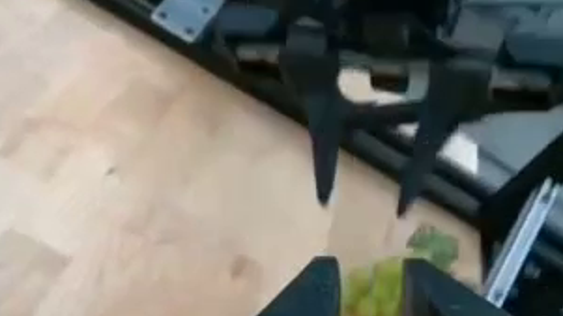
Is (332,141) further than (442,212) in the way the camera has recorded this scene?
No

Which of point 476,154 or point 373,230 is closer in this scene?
point 373,230

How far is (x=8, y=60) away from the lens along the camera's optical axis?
1.740ft

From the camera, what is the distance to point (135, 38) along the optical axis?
634mm

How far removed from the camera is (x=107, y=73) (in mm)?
580

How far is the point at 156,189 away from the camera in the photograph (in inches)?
20.19

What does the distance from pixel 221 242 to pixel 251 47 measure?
0.218 meters

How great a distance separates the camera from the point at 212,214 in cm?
52.5

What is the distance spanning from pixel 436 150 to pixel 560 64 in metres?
0.071

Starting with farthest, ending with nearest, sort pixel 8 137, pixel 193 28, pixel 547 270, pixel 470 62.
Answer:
pixel 547 270 > pixel 193 28 > pixel 8 137 > pixel 470 62

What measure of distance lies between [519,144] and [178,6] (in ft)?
8.414

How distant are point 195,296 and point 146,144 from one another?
15.2 cm

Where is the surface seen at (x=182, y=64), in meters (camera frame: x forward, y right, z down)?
(0.642, -0.102, -0.096)

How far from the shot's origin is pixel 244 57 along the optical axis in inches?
13.91

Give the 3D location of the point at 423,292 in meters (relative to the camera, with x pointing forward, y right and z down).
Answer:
(0.088, 0.021, 0.020)

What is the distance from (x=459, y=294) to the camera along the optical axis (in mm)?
86

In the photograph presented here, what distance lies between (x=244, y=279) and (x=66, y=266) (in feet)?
0.455

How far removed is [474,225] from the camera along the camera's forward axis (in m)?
0.703

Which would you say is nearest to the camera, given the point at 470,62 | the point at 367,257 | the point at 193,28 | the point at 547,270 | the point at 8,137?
the point at 470,62

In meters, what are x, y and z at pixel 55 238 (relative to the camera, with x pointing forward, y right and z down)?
(0.439, -0.161, 0.058)

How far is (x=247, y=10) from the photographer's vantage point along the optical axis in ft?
1.076

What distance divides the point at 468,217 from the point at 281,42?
1.490 ft

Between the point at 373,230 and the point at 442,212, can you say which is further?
the point at 442,212
